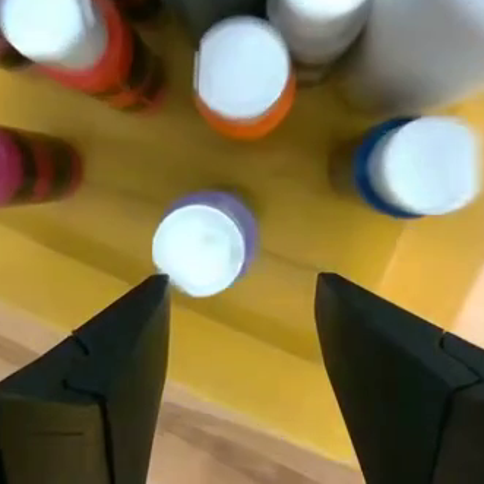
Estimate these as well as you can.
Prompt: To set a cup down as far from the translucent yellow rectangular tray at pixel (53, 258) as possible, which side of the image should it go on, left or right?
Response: Right

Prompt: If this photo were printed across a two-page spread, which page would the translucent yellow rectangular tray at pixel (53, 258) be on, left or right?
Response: Left

